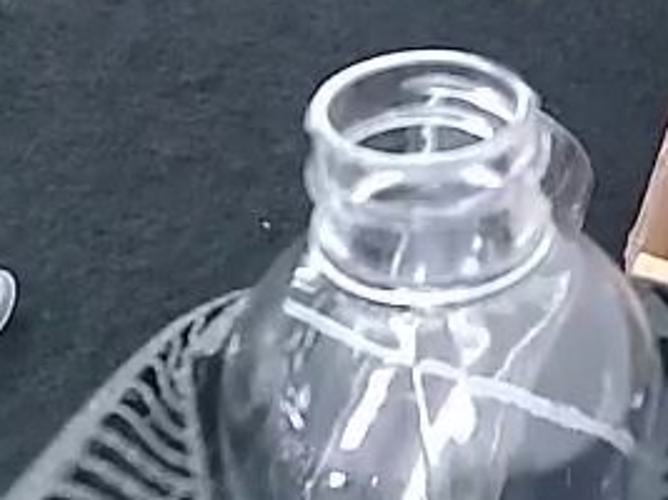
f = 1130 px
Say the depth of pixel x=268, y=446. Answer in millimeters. 107 mm.
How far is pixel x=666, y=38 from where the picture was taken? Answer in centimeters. Estimated at 29.3 cm.
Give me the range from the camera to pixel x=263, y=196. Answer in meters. About 0.282 m from the camera.
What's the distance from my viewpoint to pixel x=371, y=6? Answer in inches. Estimated at 12.4 in.
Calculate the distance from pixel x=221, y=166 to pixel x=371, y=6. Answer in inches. That's roughly 2.6 in.
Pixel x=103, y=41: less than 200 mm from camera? No
